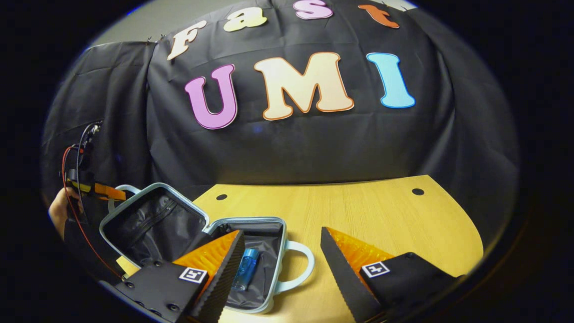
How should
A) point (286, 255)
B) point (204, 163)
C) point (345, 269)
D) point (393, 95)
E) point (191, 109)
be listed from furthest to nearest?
point (204, 163)
point (191, 109)
point (393, 95)
point (286, 255)
point (345, 269)

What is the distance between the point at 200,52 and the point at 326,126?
2.597 feet

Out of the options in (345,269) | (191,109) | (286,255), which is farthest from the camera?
(191,109)

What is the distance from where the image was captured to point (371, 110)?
588 mm

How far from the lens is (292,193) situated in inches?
26.48

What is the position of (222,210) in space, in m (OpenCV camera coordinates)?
(-0.263, 0.225, 0.588)

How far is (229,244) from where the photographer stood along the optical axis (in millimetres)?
114

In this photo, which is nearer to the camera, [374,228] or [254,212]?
[374,228]

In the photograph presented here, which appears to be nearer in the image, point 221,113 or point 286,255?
point 286,255

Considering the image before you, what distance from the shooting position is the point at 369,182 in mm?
669

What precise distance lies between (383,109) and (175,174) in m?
1.171

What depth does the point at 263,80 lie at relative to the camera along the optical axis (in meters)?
0.593

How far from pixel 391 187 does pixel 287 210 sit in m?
0.468

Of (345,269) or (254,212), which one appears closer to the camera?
(345,269)

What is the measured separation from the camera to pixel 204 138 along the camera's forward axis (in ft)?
2.300

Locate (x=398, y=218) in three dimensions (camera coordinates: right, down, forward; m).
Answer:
(0.371, 0.208, 0.403)

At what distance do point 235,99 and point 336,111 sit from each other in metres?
0.429

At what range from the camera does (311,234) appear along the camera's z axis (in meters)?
0.421

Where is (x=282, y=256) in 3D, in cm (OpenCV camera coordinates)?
(-0.7, 23.5, 29.3)

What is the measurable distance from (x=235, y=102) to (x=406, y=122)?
2.545 feet

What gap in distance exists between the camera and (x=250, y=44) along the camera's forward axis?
1.767 ft

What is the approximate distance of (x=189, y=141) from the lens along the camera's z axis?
714 millimetres

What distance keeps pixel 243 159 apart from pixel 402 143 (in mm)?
760
